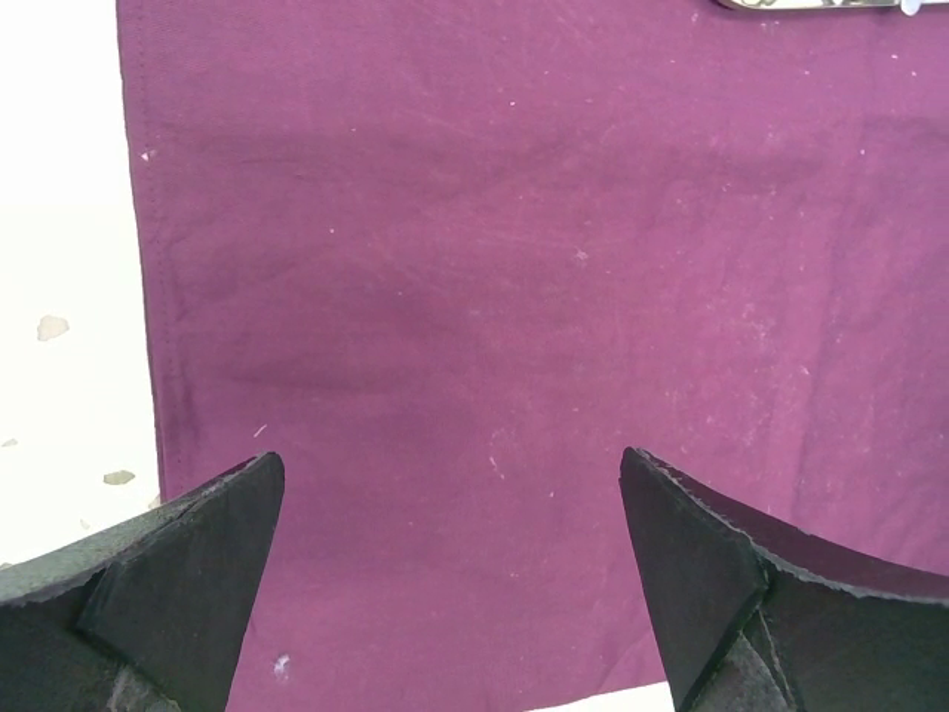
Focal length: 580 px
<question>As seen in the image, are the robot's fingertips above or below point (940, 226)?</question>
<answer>below</answer>
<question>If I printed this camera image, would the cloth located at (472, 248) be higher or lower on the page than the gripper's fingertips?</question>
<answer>higher</answer>
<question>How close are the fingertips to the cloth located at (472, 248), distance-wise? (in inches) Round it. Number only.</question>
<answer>4</answer>
